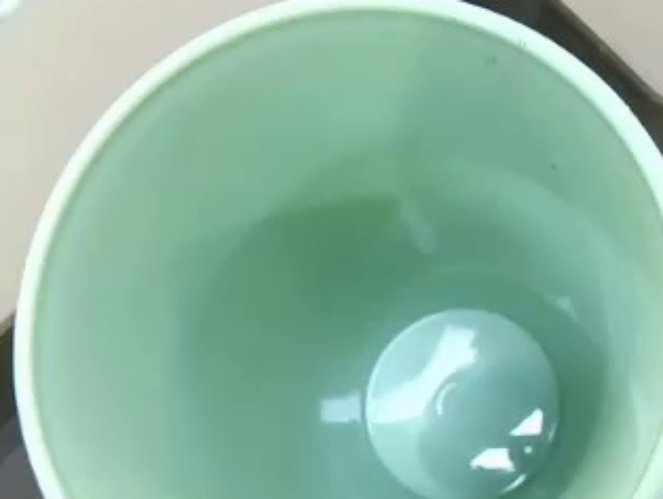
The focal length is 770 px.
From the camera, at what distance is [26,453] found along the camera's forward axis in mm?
259

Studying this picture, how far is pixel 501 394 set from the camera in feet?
0.619

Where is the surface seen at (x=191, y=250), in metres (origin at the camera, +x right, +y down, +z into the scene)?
(-0.022, 0.000, 0.121)

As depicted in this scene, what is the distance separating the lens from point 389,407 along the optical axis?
0.193m

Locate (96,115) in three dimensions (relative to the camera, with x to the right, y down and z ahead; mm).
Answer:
(-93, -54, 292)

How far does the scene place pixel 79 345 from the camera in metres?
0.100

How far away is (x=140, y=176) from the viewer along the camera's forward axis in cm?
10.5

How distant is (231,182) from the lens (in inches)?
4.70

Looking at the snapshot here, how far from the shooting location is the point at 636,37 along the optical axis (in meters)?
0.270

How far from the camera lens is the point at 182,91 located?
0.100 meters

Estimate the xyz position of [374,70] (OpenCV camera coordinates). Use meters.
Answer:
(0.006, -0.025, 0.106)

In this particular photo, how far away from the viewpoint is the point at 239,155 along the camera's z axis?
0.380ft
